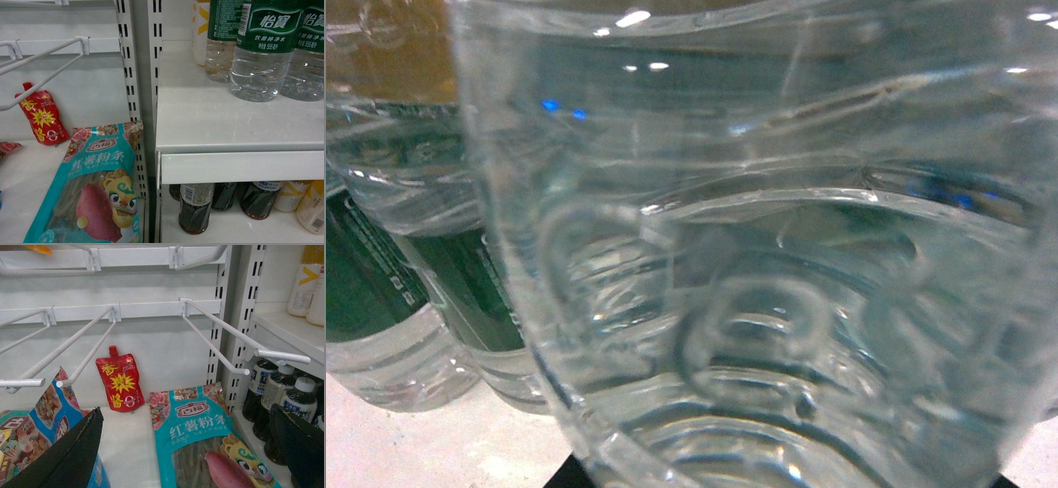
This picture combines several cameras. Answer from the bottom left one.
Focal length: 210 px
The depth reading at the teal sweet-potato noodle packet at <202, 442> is 39.1 centimetres.
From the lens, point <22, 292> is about 39.2 centimetres away.
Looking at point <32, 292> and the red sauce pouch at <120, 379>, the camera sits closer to point <32, 292>.
